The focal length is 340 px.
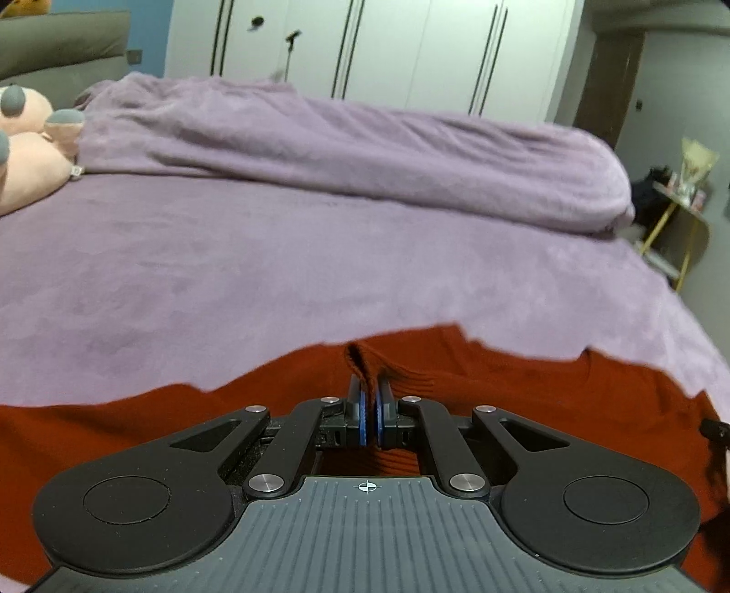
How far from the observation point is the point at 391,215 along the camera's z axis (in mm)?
508

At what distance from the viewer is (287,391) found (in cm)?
21.3

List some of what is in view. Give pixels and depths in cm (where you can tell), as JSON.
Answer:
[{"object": "rolled purple duvet", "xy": [365, 154], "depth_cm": 54.9}, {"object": "purple bed cover", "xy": [273, 273], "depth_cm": 34.0}, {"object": "small yellow-legged side table", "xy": [659, 226]}, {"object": "pink plush toy", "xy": [27, 151]}, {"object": "sleeve", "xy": [360, 360]}, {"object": "rust-red knit sweater", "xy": [524, 388]}]

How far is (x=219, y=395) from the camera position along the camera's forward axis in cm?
21.2

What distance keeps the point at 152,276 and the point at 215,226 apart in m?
0.125

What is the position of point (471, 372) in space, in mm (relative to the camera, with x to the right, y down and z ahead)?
(82, 55, 256)

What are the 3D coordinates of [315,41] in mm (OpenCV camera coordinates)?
(-294, -1469, 1500)

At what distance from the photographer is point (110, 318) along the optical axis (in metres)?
0.239

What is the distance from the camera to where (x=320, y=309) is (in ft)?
1.008

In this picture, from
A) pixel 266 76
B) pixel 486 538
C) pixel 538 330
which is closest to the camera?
pixel 486 538

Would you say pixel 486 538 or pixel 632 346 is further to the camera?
pixel 632 346

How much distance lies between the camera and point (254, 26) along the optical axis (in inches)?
56.22

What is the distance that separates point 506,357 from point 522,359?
1.8 cm

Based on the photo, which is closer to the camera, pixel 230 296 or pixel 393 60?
pixel 230 296

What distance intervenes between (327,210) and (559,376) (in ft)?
1.230

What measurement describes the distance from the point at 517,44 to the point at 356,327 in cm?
205.3

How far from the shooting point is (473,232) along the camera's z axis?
51.3 cm

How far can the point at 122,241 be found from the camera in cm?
33.5
